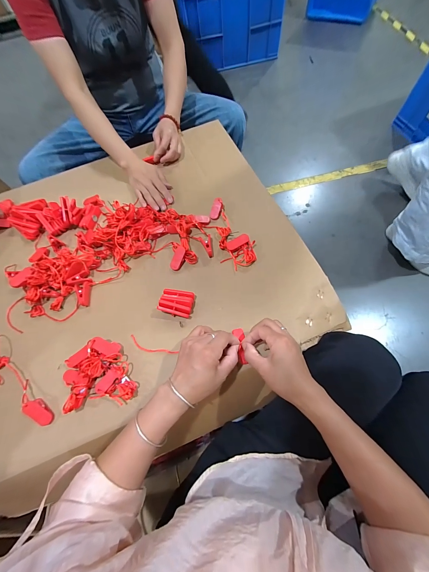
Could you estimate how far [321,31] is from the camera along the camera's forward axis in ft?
5.352

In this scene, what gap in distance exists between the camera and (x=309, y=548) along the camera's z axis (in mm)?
232

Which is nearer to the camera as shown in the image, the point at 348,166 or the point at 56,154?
the point at 56,154

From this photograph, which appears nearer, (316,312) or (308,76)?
(316,312)

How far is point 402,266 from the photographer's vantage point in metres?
0.863

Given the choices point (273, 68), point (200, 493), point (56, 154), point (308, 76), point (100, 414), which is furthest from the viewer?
point (273, 68)

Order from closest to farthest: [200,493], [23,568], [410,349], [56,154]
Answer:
[23,568] < [200,493] < [56,154] < [410,349]

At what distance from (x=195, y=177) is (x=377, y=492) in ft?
2.132

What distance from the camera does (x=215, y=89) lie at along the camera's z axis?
1.084 metres

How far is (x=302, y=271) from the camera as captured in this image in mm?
468

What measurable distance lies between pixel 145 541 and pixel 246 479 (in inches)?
6.19

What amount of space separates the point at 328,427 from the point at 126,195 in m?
0.640

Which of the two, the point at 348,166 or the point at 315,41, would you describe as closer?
the point at 348,166

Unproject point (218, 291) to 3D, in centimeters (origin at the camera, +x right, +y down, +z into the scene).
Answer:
(0.7, 1.1, 45.6)

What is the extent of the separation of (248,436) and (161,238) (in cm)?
41.1

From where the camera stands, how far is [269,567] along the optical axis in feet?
0.684

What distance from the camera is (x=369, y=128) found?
1235 mm

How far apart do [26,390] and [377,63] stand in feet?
7.122

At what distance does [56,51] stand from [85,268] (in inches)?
19.13

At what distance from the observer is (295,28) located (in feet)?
5.491

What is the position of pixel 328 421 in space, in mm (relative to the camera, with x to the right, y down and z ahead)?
(144, 172, 297)

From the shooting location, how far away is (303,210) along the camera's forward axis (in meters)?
1.035

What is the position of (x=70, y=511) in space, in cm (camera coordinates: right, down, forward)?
(-16.9, 26.5, 27.6)
